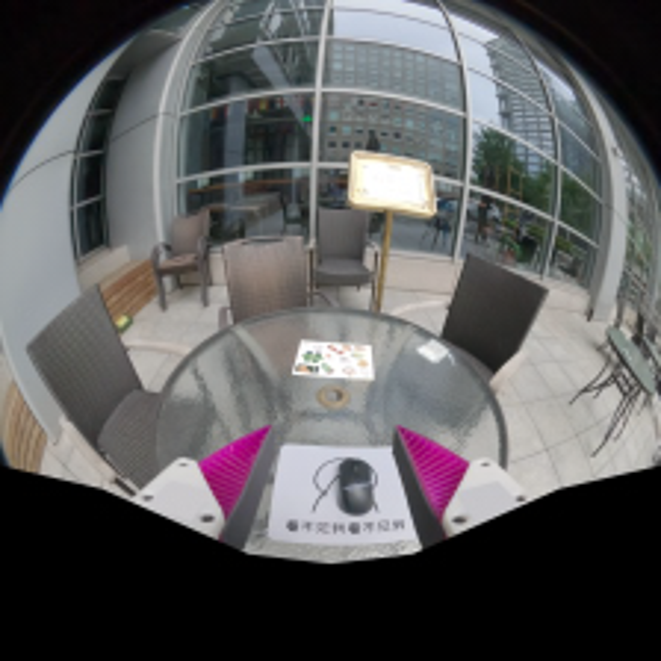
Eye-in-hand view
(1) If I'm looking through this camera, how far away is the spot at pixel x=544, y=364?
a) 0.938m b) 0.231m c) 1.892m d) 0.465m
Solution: c
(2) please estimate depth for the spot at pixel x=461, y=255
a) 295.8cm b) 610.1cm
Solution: a
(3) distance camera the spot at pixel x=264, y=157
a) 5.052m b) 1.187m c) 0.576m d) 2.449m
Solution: d
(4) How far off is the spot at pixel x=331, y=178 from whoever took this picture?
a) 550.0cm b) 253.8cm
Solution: b
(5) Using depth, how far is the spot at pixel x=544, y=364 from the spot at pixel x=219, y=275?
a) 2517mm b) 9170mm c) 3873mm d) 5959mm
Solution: c
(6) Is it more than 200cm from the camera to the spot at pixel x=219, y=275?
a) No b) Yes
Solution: b
